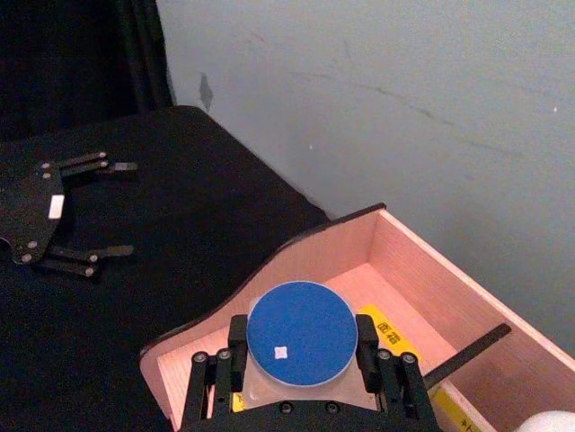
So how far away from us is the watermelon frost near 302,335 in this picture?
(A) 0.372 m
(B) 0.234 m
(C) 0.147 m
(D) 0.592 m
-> (C)
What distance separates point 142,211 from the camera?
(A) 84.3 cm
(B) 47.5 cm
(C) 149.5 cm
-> (B)
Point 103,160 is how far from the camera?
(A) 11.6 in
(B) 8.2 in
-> (A)
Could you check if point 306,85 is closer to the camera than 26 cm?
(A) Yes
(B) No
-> (B)
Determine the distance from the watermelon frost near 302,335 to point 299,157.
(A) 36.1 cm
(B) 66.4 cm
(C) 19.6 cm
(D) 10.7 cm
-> (A)
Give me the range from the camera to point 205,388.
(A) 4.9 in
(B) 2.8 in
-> (A)
